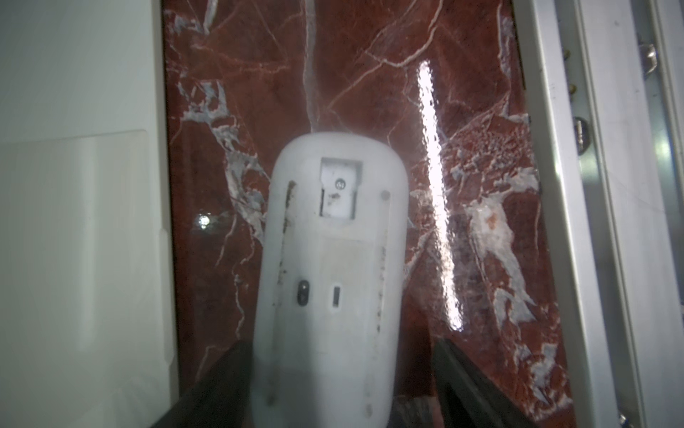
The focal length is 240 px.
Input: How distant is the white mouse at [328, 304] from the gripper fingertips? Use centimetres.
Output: 2.6 centimetres
